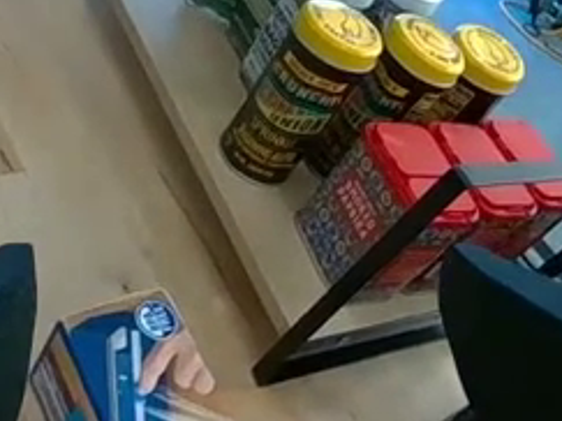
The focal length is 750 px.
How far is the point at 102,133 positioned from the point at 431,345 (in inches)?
10.01

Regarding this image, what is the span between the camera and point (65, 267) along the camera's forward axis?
40.8 cm

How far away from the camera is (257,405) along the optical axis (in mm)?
417

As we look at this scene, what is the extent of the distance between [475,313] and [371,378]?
377mm

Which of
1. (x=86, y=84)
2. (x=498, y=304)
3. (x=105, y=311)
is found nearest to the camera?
(x=498, y=304)

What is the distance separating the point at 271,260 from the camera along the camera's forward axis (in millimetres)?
427

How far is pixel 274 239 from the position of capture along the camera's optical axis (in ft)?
1.435

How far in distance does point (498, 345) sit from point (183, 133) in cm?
38.3

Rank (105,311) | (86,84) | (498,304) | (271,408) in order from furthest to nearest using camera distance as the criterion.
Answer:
(86,84) → (271,408) → (105,311) → (498,304)

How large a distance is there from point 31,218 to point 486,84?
0.273 meters

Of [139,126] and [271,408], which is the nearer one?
[271,408]

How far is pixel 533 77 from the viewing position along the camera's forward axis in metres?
2.810

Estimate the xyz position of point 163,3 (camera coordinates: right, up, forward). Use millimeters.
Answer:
(-88, 152, 536)

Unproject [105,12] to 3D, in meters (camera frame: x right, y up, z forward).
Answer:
(-0.140, 0.157, 0.572)

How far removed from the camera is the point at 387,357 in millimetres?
485

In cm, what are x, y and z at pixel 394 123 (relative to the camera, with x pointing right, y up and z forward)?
(6.4, 5.2, 45.1)

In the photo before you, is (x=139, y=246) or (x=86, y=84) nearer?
(x=139, y=246)

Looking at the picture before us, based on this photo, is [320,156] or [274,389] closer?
[274,389]

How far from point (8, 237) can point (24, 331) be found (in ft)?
1.066

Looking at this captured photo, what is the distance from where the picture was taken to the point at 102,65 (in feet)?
1.739

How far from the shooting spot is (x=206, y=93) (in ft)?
1.621

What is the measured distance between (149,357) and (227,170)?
15.5 cm

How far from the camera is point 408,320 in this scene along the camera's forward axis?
1.484 feet
